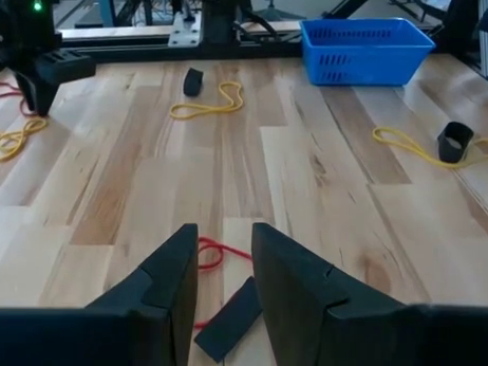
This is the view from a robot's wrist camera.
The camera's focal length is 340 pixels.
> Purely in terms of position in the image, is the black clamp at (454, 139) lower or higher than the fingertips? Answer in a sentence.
In the image, the black clamp at (454, 139) appears higher than the fingertips.
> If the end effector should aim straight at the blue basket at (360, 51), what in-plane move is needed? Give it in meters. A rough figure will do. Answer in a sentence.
The move is 0.19 metres to the right and 0.06 metres up.
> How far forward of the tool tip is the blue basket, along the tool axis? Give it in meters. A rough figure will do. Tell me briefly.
Approx. 0.36 metres.
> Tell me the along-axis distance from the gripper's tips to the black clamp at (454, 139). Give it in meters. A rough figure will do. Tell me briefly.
I'd say 0.25 metres.
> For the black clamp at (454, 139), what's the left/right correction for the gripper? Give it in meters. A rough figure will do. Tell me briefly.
Something like 0.25 metres to the right.
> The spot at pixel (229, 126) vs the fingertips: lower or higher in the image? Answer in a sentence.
In the image, the spot at pixel (229, 126) appears higher than the fingertips.
